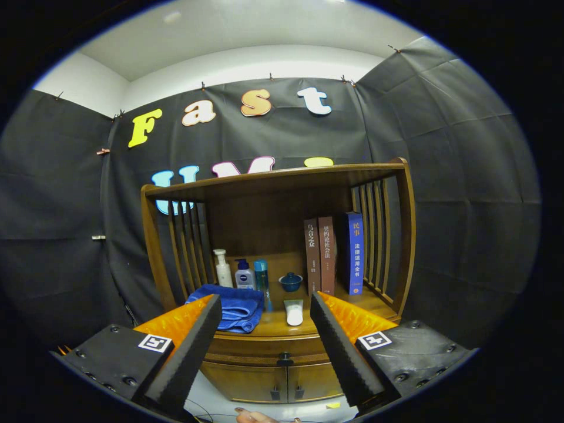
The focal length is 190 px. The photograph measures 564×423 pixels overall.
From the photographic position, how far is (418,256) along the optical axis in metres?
0.817

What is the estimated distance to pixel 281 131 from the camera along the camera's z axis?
111.1 cm

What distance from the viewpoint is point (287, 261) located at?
2.238ft

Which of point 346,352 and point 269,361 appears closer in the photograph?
point 346,352

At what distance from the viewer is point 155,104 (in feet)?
3.345

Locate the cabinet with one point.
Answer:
[267,375]

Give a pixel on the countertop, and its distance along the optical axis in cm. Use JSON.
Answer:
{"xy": [276, 324], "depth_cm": 38.0}

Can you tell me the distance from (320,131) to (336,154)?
0.209 m

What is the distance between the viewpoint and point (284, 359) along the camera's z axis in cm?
31.3

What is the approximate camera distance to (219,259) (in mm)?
558

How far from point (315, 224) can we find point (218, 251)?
306 millimetres

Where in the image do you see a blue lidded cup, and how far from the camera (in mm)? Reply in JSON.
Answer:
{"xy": [290, 281], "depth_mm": 564}

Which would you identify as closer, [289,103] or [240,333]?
[240,333]

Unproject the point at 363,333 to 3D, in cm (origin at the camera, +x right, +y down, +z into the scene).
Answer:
(4.4, 7.1, 7.3)

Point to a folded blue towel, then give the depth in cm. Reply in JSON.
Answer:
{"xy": [231, 308], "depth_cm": 37.6}

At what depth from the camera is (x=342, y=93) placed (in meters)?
1.145

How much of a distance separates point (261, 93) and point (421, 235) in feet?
4.733

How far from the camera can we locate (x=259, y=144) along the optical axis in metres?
1.093

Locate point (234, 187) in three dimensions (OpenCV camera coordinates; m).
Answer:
(-0.107, -0.064, 0.420)

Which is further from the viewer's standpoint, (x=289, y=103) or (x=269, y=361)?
(x=289, y=103)

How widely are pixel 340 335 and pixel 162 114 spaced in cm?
157.5
